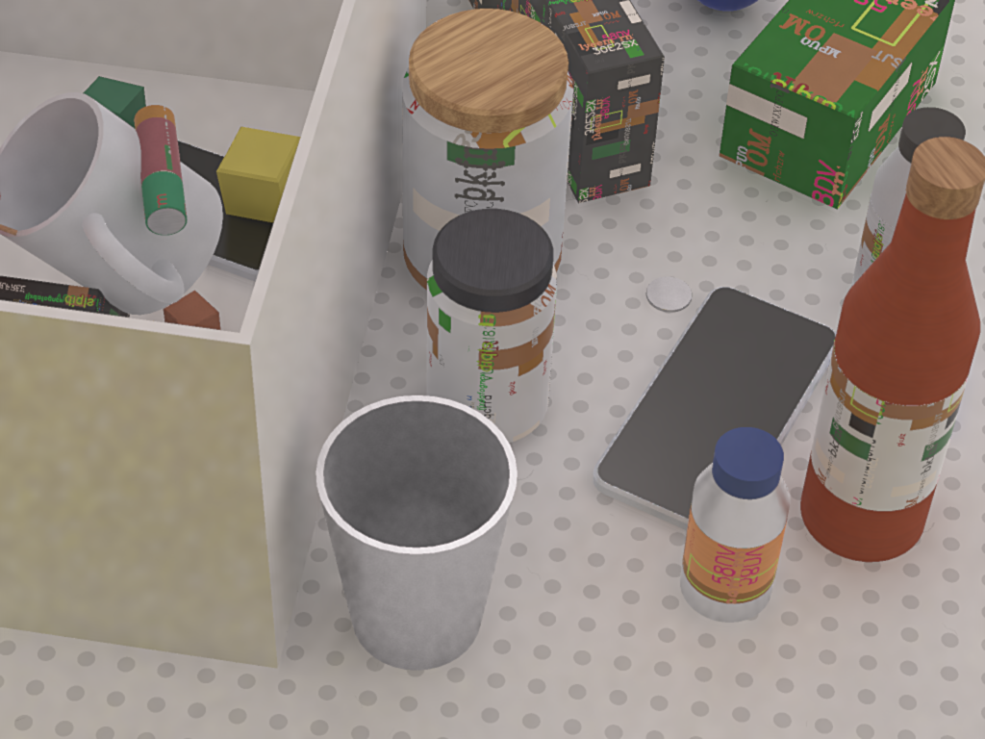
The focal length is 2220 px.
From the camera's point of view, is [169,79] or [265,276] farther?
[169,79]

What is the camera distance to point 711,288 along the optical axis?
1.159 m

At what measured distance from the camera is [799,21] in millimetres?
1195

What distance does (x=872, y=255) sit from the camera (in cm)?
111.1

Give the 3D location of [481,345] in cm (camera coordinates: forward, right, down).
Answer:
(102.4, -0.5, -1.1)

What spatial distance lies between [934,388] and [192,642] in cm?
34.5

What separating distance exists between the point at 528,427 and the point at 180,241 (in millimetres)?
194

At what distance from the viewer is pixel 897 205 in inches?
42.44

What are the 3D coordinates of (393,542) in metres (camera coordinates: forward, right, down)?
(1.022, -0.045, 0.079)

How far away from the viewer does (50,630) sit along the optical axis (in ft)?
3.299

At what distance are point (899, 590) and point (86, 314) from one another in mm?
414

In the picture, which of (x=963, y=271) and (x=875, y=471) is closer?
(x=963, y=271)

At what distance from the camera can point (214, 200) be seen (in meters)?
1.031

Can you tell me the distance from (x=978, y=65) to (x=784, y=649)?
0.428 meters

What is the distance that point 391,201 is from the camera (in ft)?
3.815

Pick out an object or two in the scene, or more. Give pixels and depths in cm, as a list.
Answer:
- box (830,89): 116.0 cm
- jar (492,318): 101.3 cm

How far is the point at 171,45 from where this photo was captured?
123.6 cm

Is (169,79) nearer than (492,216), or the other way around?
(492,216)
